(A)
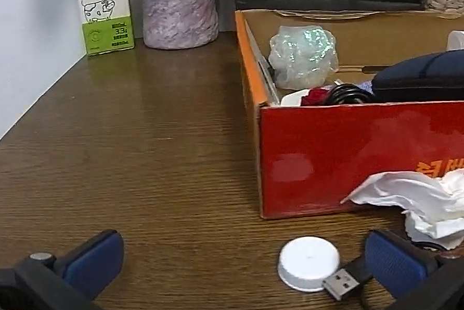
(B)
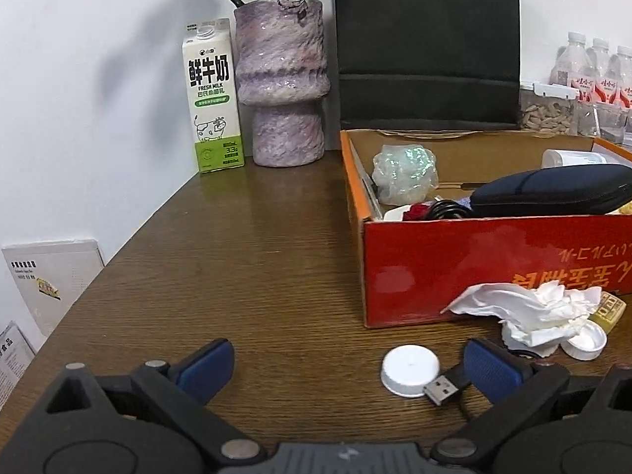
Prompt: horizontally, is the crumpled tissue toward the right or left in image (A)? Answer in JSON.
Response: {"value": "right"}

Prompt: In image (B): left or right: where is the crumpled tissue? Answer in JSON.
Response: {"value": "right"}

